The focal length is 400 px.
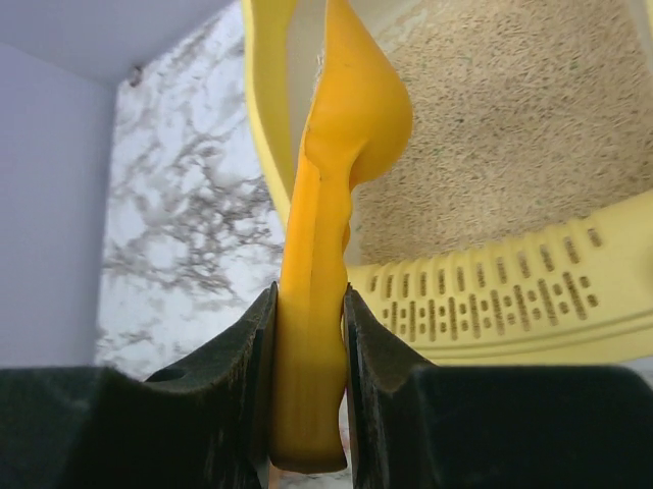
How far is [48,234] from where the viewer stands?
0.693m

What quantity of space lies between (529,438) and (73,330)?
834mm

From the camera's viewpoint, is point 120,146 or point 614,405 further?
point 120,146

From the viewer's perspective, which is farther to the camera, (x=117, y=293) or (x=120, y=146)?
(x=120, y=146)

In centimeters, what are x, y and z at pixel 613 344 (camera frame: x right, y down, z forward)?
(13.9, 4.8, 19.3)

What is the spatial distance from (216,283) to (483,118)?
367 millimetres

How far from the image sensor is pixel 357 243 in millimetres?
378

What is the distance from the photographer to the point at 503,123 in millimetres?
305

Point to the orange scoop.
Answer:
[327,235]

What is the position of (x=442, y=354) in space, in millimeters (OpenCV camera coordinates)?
(68, 64, 239)

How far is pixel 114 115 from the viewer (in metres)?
0.802

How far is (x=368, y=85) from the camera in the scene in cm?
16.2

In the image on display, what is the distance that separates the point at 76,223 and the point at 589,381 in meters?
0.850

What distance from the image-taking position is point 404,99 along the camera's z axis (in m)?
0.170

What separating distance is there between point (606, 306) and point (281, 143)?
0.241m

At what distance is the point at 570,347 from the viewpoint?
0.203m

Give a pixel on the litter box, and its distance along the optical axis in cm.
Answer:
(510, 300), 21.9 cm

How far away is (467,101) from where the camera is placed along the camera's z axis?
318 mm

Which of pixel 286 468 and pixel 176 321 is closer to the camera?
pixel 286 468
